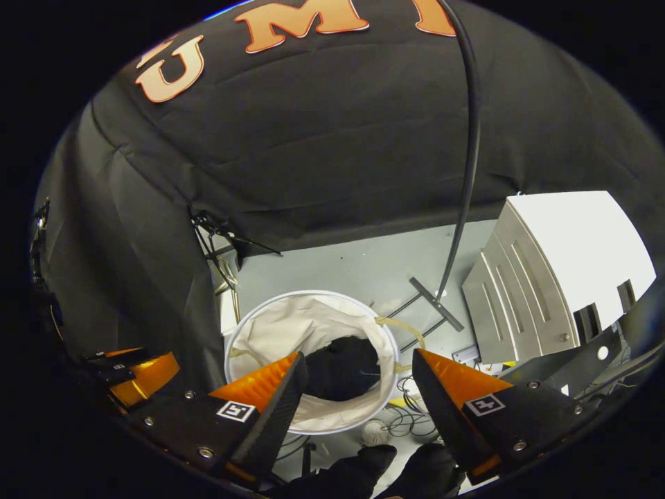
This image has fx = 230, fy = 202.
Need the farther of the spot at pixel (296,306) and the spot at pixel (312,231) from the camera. the spot at pixel (312,231)
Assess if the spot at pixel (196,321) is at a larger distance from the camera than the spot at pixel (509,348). yes
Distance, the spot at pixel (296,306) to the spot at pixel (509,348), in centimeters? 67.9 centimetres
